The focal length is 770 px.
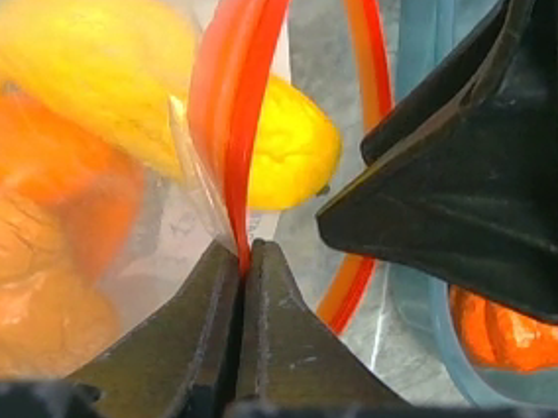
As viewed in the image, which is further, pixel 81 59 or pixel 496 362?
pixel 496 362

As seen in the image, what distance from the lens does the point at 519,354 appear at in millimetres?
391

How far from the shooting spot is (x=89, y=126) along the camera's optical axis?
0.241m

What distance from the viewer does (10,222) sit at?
22.6 cm

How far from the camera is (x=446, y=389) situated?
0.445 m

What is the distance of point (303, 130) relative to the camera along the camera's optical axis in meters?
0.251

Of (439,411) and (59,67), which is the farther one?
(59,67)

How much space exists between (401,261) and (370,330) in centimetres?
20.6

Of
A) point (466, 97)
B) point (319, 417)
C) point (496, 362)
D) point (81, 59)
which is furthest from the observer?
point (496, 362)

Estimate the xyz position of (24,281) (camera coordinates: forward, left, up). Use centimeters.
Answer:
(22.9, 7.5, -2.1)

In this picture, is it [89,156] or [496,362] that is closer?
[89,156]

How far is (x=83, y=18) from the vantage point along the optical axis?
9.07 inches

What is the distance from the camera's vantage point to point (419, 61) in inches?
15.94

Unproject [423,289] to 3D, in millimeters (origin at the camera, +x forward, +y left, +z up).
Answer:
(423, -79, -44)

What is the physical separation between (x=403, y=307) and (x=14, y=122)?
25.3cm

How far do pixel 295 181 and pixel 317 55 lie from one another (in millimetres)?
170

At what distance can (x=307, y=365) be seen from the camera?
3.41 inches

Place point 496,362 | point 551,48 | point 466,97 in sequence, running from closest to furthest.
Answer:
point 551,48 < point 466,97 < point 496,362

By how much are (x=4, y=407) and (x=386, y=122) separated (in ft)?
0.739

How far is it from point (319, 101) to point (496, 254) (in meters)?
0.220

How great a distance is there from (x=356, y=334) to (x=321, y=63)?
146mm

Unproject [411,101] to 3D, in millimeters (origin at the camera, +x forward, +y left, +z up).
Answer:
(242, -42, 34)

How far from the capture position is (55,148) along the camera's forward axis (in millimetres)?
244
